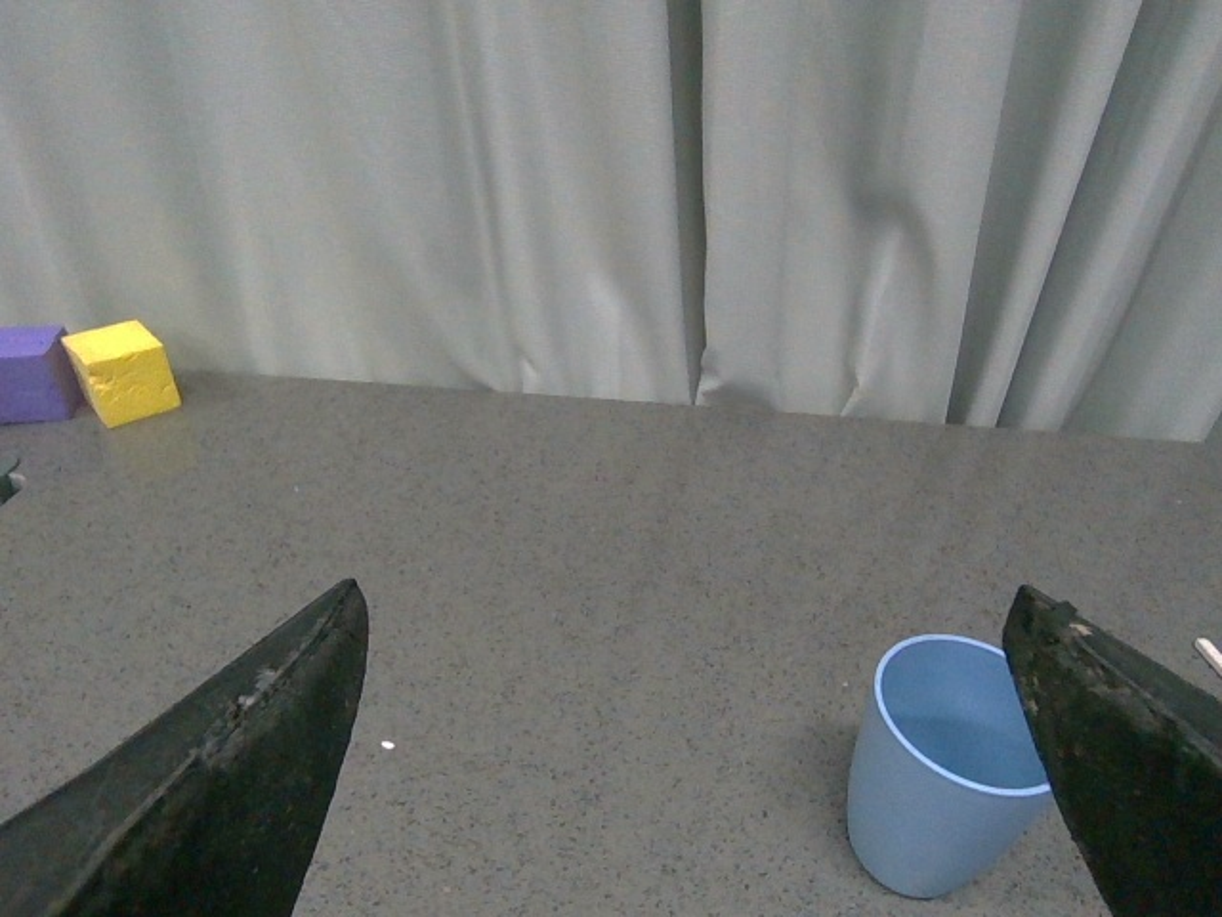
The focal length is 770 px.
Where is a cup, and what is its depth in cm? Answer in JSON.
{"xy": [946, 791], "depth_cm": 27.7}
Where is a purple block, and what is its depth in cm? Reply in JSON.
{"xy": [33, 373], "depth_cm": 60.5}
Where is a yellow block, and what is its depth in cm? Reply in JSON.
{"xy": [125, 373], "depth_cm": 61.6}
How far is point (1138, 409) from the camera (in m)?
0.699
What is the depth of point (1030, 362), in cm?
68.3
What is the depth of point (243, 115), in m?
0.581
